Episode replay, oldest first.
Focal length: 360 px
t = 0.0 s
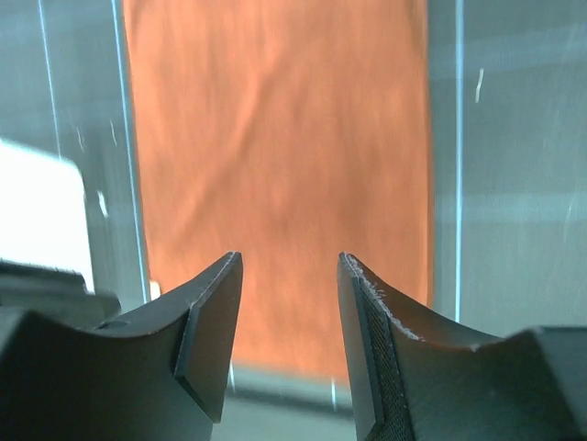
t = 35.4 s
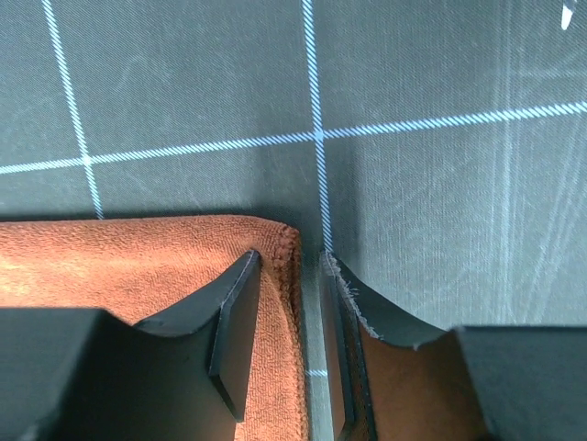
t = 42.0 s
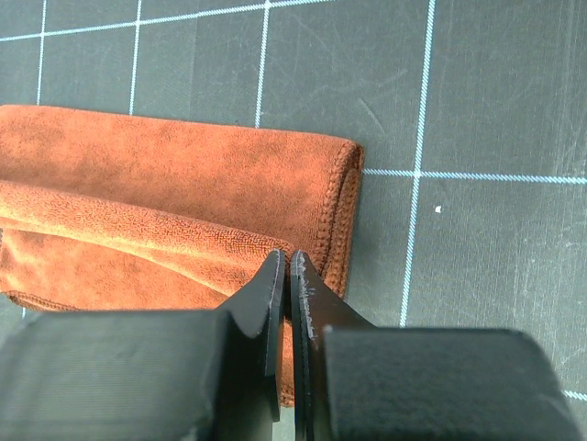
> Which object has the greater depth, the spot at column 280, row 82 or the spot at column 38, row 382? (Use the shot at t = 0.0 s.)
spot at column 280, row 82
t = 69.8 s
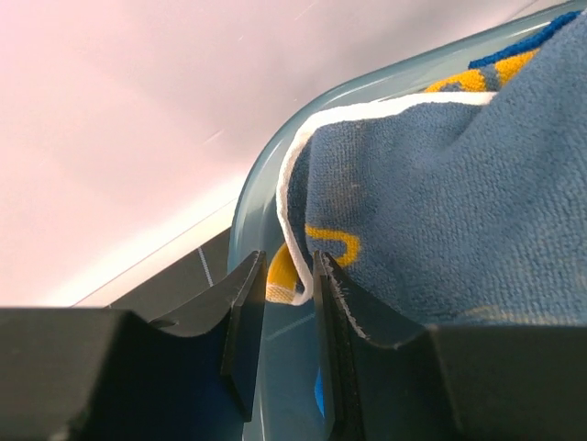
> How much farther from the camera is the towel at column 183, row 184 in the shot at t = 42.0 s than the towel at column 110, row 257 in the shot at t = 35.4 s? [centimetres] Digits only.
8.3
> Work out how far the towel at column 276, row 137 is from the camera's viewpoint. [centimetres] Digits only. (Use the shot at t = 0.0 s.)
30.7
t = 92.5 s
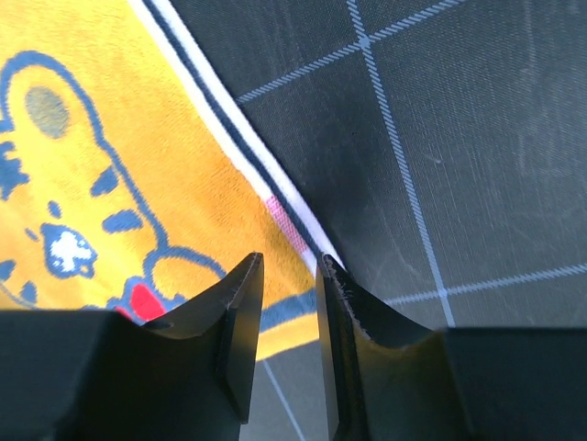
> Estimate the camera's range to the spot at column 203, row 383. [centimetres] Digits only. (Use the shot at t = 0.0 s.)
9.0
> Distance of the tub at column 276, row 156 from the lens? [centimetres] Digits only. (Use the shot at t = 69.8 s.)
16.7
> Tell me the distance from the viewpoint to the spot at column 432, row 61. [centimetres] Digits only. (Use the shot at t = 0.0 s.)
26.3
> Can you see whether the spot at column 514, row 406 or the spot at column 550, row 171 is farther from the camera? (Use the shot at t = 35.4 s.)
spot at column 550, row 171
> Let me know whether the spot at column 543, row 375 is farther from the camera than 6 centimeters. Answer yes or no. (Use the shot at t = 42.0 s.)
no
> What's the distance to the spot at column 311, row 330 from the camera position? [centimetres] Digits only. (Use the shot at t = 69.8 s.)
22.7
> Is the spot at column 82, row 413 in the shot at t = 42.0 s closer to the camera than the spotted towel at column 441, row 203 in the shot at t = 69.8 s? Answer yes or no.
yes
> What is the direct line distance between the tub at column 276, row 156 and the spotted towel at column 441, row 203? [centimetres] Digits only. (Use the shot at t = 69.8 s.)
8.0
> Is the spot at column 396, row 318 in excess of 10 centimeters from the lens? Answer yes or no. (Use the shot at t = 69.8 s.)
no
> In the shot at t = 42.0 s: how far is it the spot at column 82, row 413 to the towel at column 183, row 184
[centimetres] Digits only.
22.8
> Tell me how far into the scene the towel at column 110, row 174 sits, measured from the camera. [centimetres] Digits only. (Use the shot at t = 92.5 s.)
17.7
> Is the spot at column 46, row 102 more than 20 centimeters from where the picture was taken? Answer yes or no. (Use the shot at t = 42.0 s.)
yes
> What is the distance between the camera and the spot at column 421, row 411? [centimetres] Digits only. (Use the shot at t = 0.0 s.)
6.0
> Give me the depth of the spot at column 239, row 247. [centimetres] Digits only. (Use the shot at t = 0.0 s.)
33.5
